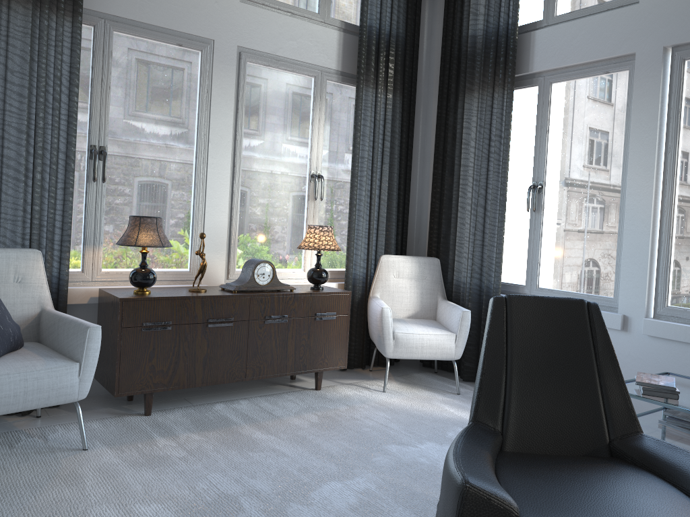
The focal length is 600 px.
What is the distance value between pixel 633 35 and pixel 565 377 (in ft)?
7.57

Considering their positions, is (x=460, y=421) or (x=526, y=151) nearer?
(x=460, y=421)

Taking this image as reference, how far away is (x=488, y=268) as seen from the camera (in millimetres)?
4000

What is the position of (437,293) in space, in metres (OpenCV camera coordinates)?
(0.65, 0.41, 4.22)

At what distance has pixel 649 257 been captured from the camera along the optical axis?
3.26 metres

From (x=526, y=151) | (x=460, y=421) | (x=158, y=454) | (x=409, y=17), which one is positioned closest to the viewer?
(x=158, y=454)

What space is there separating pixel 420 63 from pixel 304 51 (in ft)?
3.49

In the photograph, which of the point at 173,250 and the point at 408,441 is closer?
the point at 408,441

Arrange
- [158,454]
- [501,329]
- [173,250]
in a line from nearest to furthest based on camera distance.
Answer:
[501,329]
[158,454]
[173,250]

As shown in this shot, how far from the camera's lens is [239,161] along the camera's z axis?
3.73m

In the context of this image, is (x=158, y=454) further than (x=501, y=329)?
Yes

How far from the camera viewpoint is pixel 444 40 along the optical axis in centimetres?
443

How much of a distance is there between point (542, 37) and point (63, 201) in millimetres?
3034

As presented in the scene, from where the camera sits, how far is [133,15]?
3310mm

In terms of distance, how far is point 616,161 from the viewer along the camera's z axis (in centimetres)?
348

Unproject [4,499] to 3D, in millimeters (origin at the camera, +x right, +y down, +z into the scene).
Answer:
(-1184, 921, 2076)

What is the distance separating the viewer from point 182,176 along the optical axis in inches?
140

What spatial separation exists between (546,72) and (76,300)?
3141 millimetres

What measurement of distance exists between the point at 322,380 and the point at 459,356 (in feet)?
2.94

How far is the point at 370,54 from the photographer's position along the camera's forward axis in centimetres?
413

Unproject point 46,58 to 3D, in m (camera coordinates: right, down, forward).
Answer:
(-1.46, -0.87, 2.93)

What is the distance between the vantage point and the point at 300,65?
3970 mm

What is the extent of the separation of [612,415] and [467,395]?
1.85 meters
